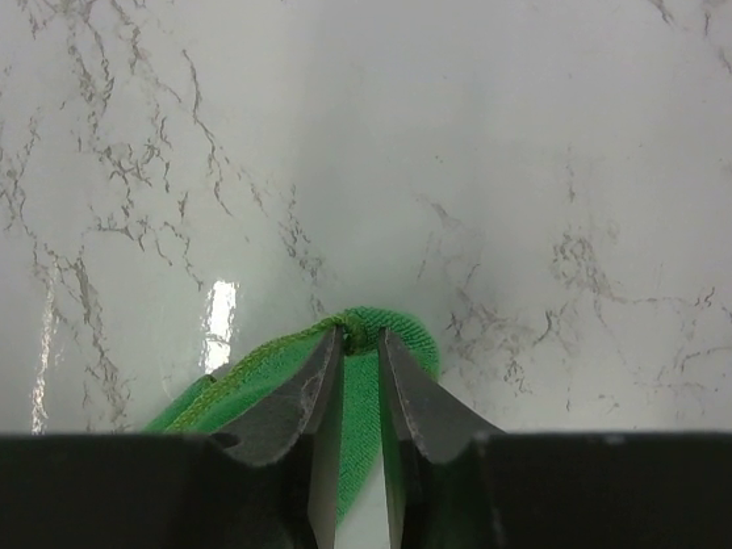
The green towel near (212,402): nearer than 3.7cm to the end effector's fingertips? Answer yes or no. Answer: no
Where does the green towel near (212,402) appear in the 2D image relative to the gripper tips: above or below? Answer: below
